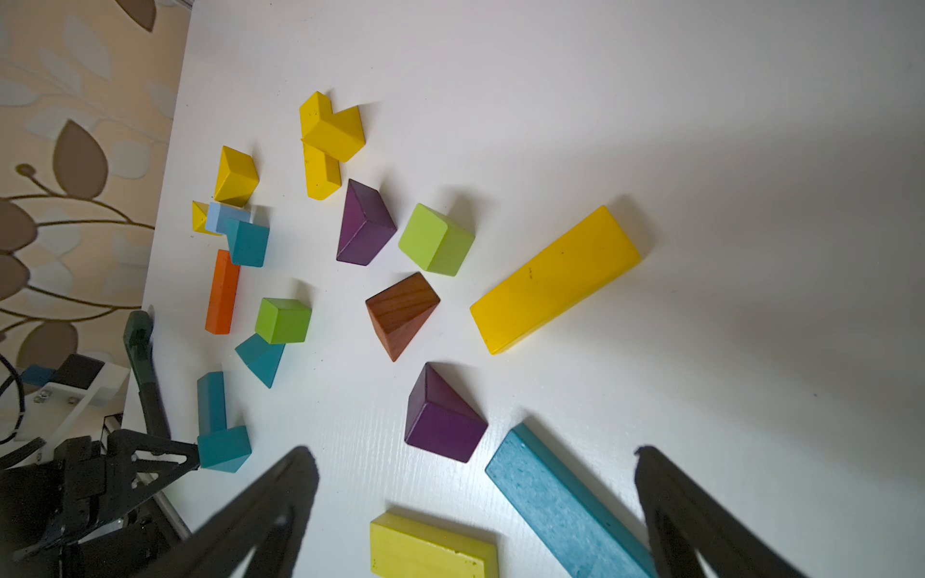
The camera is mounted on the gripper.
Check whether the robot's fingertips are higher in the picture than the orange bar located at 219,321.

No

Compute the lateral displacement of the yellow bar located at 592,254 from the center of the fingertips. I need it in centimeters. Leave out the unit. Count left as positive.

-5.8

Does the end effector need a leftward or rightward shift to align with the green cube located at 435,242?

left

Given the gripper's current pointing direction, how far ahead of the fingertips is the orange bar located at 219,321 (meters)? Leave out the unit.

0.238

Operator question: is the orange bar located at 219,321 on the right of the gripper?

No

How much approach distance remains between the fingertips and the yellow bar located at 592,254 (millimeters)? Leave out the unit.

84

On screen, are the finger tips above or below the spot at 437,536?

Above

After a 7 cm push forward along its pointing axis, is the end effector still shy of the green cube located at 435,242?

Yes

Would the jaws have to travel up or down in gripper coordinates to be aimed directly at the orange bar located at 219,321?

down

